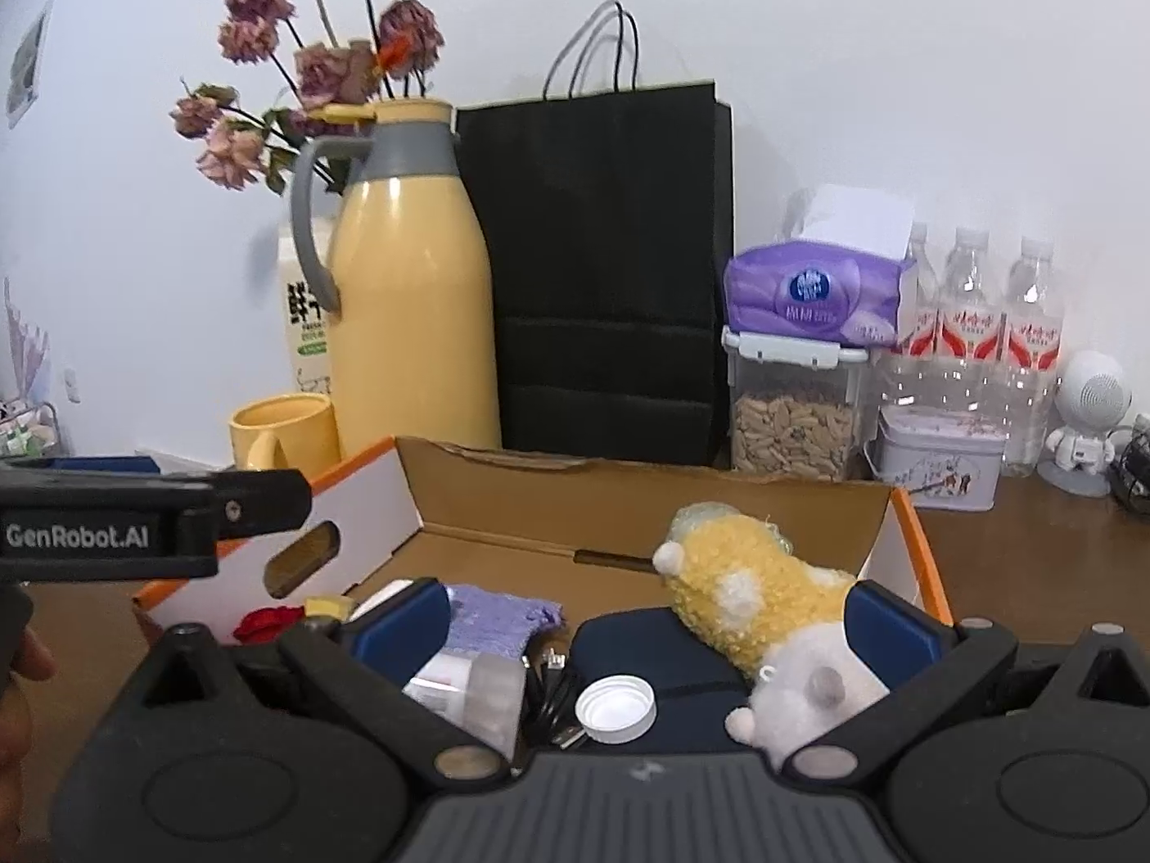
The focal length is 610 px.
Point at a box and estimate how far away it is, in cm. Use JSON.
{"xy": [800, 398], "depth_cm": 45.9}
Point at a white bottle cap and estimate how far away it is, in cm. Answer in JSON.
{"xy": [617, 708], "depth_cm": 21.0}
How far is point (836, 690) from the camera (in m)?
0.179
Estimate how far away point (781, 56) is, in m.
0.485
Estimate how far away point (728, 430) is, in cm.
53.5
